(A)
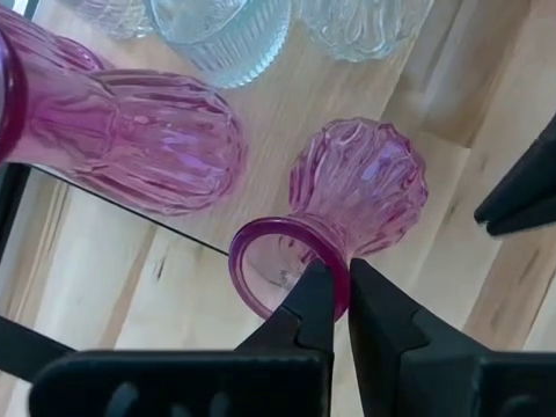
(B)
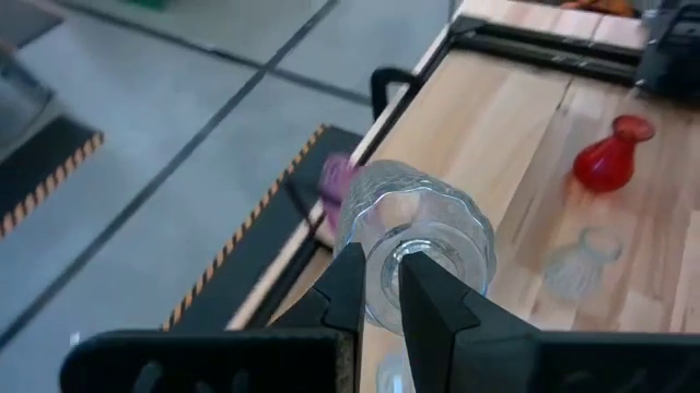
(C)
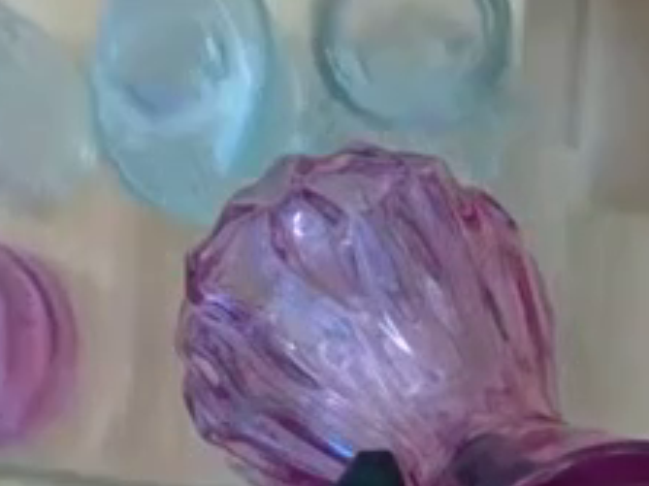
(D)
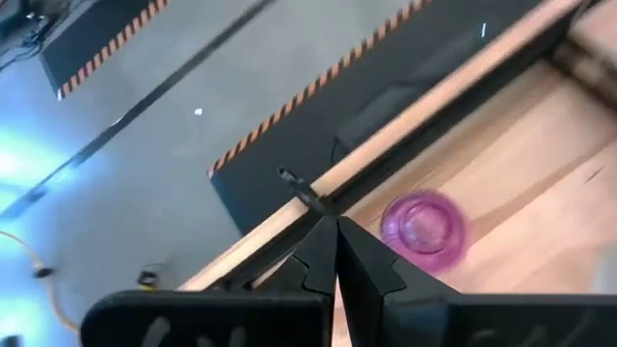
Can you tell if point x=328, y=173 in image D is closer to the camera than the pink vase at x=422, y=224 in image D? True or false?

false

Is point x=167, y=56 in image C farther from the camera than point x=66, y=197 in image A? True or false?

false

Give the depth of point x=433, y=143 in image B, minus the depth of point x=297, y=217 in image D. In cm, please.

20.0cm

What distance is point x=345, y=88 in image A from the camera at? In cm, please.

20.1cm

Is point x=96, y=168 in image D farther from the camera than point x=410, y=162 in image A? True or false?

true

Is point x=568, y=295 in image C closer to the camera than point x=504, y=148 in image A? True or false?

false

